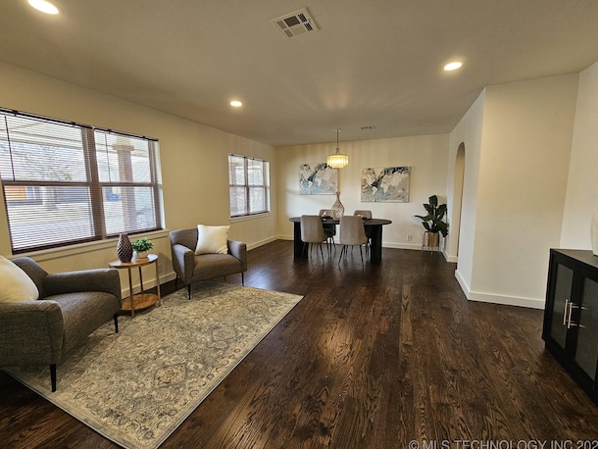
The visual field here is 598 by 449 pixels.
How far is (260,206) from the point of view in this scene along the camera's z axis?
20.9 feet

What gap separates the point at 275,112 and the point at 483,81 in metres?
2.46

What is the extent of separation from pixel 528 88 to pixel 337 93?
1.93 meters

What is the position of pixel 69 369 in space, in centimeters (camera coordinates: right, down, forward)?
(-171, 107, 191)

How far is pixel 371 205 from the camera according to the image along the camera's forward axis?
20.0 ft

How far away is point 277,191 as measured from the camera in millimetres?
6919

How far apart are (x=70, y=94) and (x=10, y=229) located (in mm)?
1435

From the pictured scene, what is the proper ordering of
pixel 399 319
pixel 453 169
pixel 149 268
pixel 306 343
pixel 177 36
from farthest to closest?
pixel 453 169
pixel 149 268
pixel 399 319
pixel 306 343
pixel 177 36

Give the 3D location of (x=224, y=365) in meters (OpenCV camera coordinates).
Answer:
(-0.57, 1.07, 1.97)

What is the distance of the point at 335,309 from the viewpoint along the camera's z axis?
2.91 metres

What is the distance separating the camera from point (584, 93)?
2447 millimetres

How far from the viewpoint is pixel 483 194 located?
9.71 ft

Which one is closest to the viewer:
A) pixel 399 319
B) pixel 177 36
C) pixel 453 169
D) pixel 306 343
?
pixel 177 36

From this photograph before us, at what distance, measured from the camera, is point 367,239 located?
4.60 m

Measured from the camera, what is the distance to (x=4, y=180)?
2224mm

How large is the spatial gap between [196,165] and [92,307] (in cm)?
275

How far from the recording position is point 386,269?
4.38 metres

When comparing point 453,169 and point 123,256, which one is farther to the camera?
point 453,169

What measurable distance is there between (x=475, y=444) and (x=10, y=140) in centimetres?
405

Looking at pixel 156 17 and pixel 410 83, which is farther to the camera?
pixel 410 83

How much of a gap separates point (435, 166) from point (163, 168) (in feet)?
16.8

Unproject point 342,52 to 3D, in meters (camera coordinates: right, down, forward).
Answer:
(0.35, -1.39, 2.11)

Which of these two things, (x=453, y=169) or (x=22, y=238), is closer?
(x=22, y=238)
